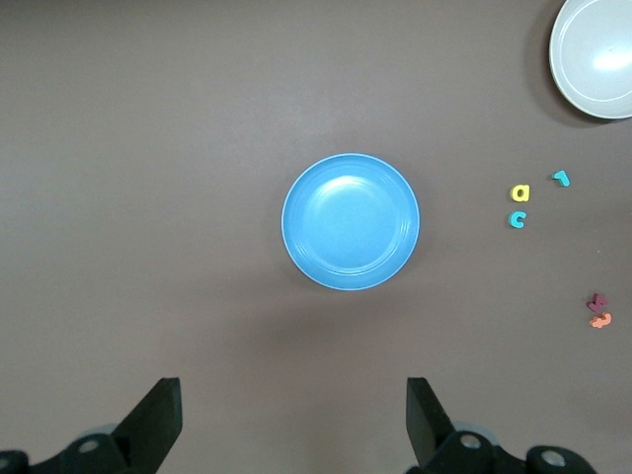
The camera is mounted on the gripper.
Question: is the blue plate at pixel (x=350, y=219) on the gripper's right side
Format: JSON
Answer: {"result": true}

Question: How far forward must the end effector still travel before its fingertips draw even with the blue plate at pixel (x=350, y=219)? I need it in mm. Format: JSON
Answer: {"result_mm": 408}

